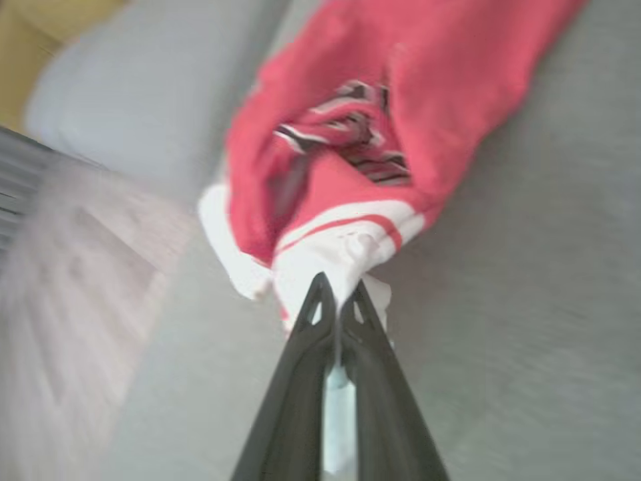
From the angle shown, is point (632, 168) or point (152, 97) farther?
point (152, 97)

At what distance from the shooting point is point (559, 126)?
6.81 inches

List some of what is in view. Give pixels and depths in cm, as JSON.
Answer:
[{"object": "garment", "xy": [376, 100], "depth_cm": 19.4}]

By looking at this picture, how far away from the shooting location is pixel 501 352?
6.21 inches

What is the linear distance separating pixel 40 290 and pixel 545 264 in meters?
2.442

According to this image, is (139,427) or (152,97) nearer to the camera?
(139,427)

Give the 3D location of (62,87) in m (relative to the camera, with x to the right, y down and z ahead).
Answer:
(-1.055, -0.628, 1.370)

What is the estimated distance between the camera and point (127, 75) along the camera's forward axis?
752 millimetres

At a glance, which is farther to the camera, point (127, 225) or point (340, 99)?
point (127, 225)

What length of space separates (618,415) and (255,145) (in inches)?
8.44

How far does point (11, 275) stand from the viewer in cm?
241.3

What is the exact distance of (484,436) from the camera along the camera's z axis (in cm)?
15.1

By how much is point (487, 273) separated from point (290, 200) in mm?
116

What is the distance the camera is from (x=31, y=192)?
276.6 cm

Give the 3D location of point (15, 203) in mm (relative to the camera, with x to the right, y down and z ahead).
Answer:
(-2487, -303, 2705)

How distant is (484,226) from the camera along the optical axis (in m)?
0.179

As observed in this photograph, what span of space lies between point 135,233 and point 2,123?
1.554 metres

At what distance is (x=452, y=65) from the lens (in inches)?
6.89
